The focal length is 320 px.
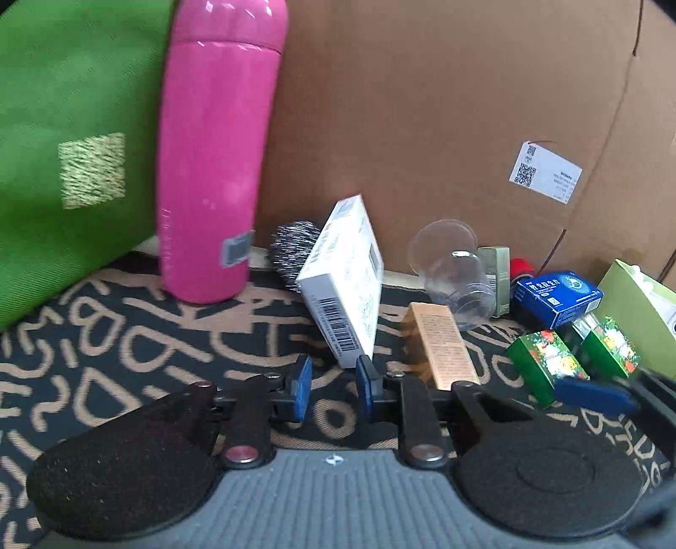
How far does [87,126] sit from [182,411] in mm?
161

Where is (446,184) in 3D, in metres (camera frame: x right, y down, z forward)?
(0.088, -0.081, 0.233)

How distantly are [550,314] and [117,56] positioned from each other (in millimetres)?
363

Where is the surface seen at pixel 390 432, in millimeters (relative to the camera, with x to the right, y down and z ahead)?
(29, 79, 156)

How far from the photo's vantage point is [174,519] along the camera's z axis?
0.038 m

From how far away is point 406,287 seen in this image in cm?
26.9

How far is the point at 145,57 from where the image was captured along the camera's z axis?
0.402 ft

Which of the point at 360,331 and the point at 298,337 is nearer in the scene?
the point at 360,331

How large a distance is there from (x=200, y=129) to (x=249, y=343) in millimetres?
124

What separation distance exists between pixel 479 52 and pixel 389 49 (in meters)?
0.067

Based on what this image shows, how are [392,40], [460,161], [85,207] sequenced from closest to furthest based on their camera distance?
[85,207]
[392,40]
[460,161]

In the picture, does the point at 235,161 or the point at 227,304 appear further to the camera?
the point at 227,304

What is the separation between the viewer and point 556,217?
25.2 cm

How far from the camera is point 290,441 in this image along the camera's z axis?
141 millimetres

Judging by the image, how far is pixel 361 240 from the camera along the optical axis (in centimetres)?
19.9

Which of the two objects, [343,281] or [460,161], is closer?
[343,281]

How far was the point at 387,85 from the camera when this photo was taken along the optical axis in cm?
18.4

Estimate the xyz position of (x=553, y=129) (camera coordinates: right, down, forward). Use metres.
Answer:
(0.183, -0.133, 0.196)

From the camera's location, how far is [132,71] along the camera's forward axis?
0.399ft

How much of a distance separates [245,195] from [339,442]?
14.6cm

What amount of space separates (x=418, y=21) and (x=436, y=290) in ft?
0.663

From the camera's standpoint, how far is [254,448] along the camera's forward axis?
62 mm

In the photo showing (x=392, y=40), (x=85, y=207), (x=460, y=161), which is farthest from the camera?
(x=460, y=161)
